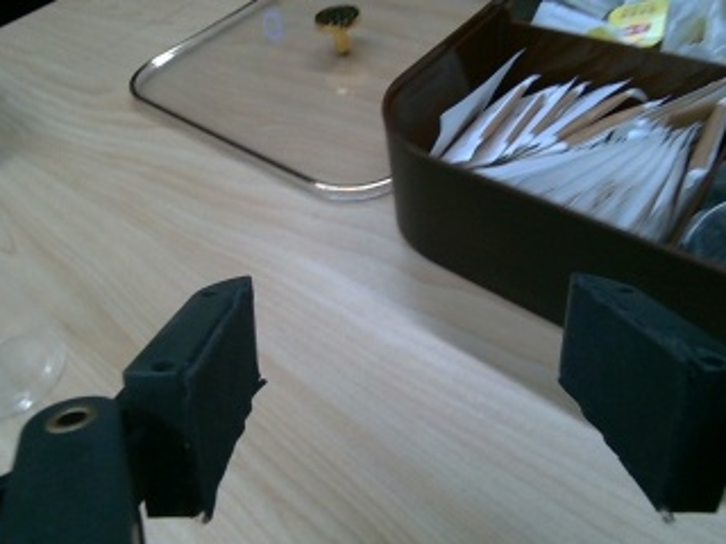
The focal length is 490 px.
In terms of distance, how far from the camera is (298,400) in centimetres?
19.7

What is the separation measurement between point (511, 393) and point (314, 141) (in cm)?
19.1

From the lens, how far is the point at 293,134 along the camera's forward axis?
0.31 m

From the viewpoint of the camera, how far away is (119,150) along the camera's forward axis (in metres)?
0.33

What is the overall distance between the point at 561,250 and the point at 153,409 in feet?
0.47

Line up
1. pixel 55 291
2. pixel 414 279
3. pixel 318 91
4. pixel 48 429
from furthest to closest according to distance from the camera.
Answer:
pixel 318 91 > pixel 55 291 > pixel 414 279 > pixel 48 429

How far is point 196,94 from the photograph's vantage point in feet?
1.17

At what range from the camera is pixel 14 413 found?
0.21 meters

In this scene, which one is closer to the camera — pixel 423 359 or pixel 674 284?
pixel 674 284

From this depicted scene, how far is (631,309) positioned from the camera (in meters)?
0.08

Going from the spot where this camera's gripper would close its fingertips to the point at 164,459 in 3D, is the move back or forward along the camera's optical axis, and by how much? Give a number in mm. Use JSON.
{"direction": "back", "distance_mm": 43}

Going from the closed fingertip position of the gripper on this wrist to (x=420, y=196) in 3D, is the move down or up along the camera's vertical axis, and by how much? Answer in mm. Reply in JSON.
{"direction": "up", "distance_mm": 37}

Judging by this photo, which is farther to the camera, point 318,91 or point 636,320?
point 318,91

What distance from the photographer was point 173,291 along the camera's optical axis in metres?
0.24

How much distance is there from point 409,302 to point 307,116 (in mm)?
162

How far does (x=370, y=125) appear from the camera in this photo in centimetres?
30.4

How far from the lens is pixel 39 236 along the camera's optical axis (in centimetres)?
28.2

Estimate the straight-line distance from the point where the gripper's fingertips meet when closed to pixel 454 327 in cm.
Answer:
10.1

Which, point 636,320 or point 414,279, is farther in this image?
point 414,279

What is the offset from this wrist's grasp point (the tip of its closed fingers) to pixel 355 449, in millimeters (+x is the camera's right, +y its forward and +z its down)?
(-13, 69, 59)

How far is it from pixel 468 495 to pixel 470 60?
0.20 m

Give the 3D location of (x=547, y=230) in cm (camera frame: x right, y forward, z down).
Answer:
(6.3, 16.7, -1.4)

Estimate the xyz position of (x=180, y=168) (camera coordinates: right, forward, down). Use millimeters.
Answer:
(-112, 303, -63)

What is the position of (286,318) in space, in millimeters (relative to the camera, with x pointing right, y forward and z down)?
(-34, 222, 21)

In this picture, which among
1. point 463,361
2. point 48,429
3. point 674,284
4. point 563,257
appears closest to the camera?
point 48,429

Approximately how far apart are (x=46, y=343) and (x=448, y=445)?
0.618 feet

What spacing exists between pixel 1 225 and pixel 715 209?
35.6 centimetres
